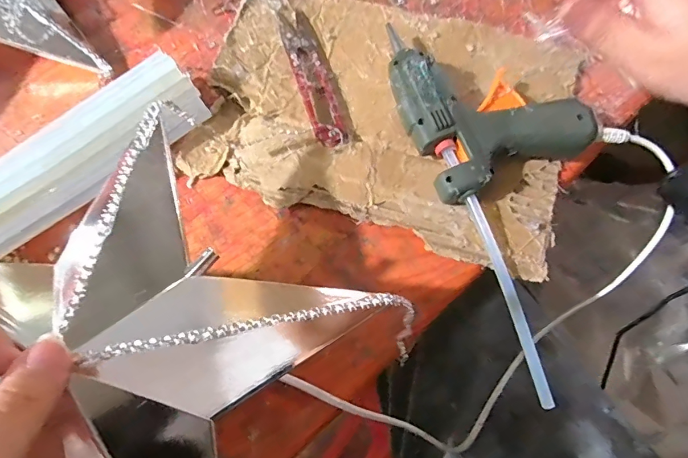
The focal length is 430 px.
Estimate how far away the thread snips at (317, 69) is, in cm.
31.0
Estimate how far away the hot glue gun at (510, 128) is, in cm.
29.3
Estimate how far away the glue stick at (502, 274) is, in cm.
27.9
